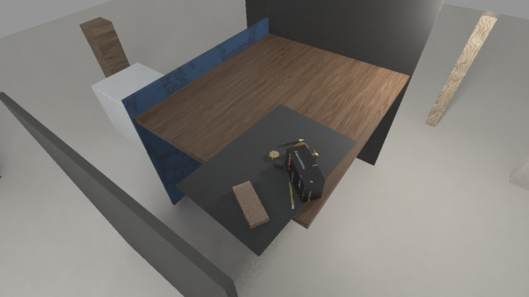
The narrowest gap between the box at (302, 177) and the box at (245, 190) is 13.0 cm.
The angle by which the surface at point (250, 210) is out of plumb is 90°.
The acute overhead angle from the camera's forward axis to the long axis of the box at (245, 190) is 23°.
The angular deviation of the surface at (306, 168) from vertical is 90°.
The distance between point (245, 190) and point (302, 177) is 20.7 cm.
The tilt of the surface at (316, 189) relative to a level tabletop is 90°.
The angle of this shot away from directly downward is 43°.
